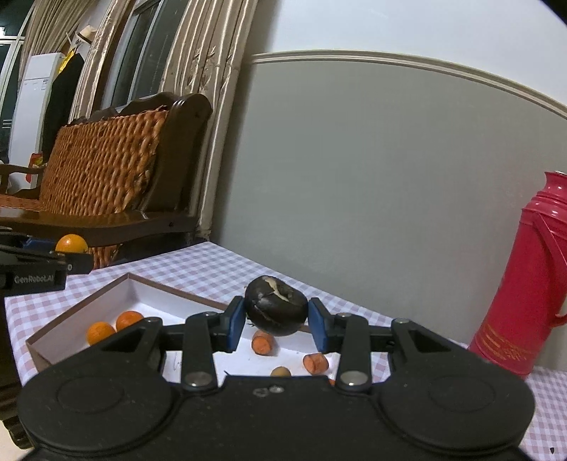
Depth of the point at <152, 89> from the viewer?
(A) 334.4 centimetres
(B) 129.2 centimetres
(C) 80.3 centimetres
(D) 207.8 centimetres
(B) 129.2 centimetres
Could you work out the distance between the point at <152, 89> and the point at <395, 102>?
(A) 144.7 centimetres
(B) 242.8 centimetres
(C) 407.4 centimetres
(A) 144.7 centimetres
is the point at <306, 331> closer than 40 centimetres to the camera
(A) Yes
(B) No
(A) Yes
Judging from the image, how far is the point at <340, 221> from the point at <190, 36>?
(A) 117.0 centimetres
(B) 75.6 centimetres
(C) 48.9 centimetres
(B) 75.6 centimetres
Answer this for the image: the point at <248, 278> closer to the camera than the point at <190, 36>?
(A) Yes
(B) No
(A) Yes
So is the point at <301, 79> further from the camera than 30 centimetres, would you say?
(A) No
(B) Yes
(B) Yes
Is the separation between the point at <340, 221> and the camera under 20 centimetres?
(A) No
(B) Yes
(A) No
what depth is the point at <395, 102> at
(A) 47.2 centimetres
(B) 90.6 centimetres
(C) 24.6 centimetres
(D) 12.8 centimetres
(A) 47.2 centimetres
